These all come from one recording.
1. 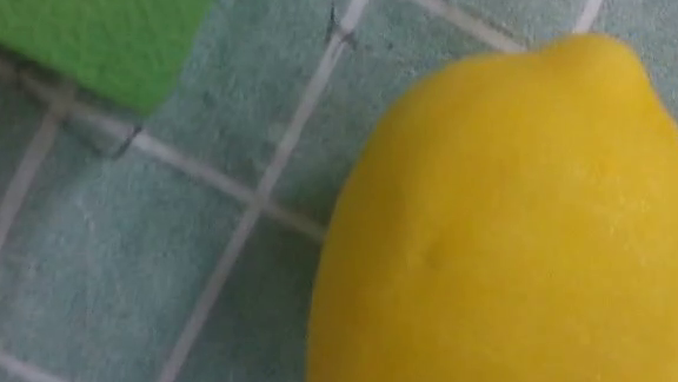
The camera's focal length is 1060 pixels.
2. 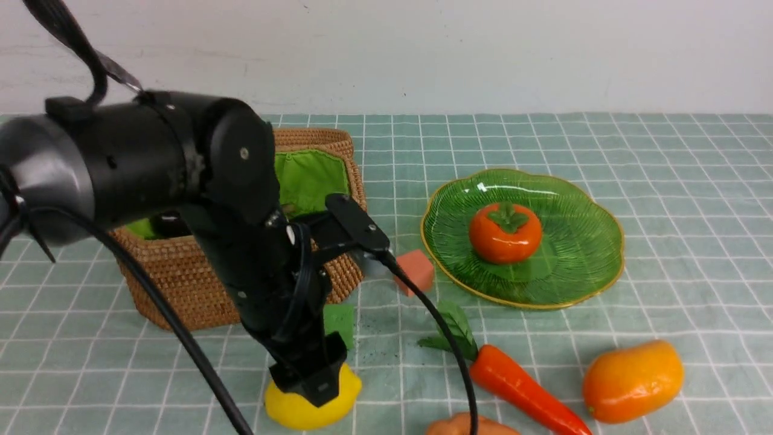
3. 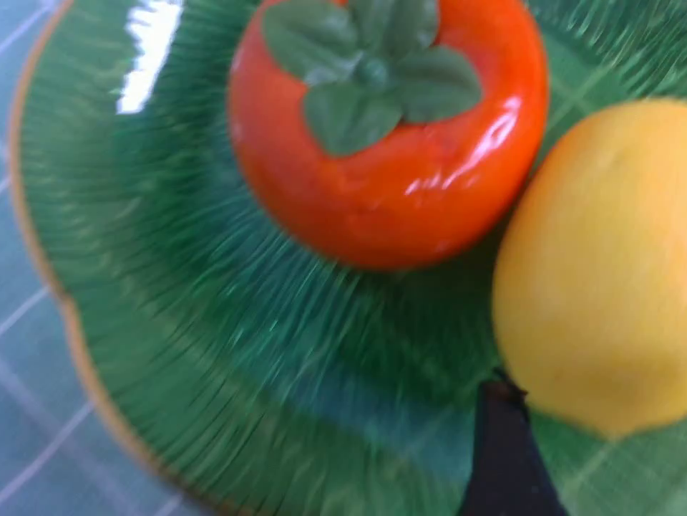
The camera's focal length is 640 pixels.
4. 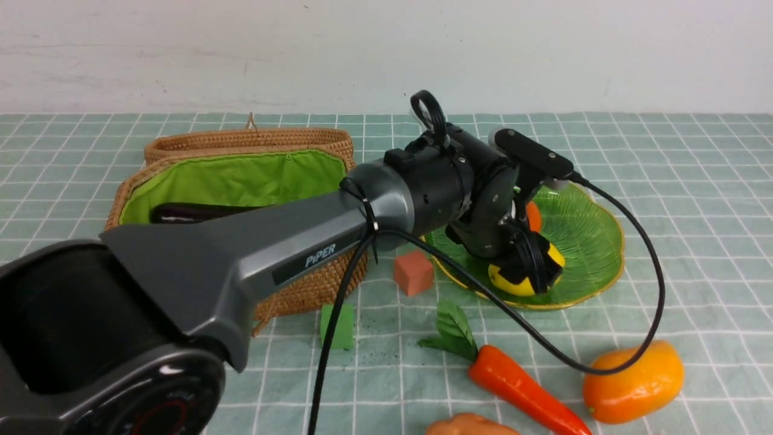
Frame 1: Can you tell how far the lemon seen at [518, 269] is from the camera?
Maybe 151 millimetres.
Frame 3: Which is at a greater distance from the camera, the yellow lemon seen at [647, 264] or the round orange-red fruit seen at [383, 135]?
I'd go with the round orange-red fruit.
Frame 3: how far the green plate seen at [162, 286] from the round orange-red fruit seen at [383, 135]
About 89 millimetres.
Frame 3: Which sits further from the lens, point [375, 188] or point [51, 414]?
Point [51, 414] is further.
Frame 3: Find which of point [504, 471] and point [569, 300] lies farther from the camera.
Point [569, 300], by depth.
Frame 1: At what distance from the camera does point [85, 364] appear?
Depth: 203 millimetres.
